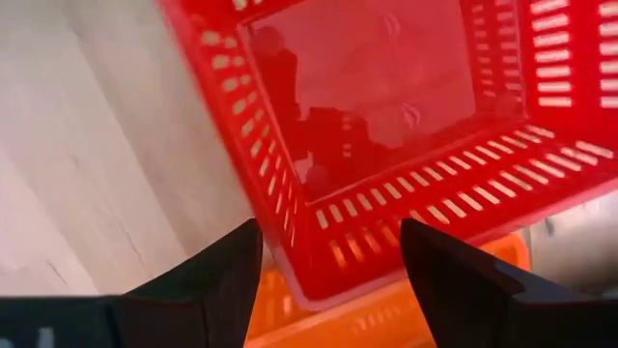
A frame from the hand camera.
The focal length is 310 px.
Prompt: What is the depth value of the orange basket at (386, 314)? No need to be exact.
Response: It's 176mm away.

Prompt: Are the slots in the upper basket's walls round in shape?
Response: No, the slots in its walls are elongated.

Prompt: Say how far the orange basket at (386, 314) is from the spot at (377, 75). No need to be exact.
Response: Estimated: 129mm.

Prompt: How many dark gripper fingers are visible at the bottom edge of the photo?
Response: Two fingers

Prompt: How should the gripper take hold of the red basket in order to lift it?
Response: Grip it firmly by the rim.

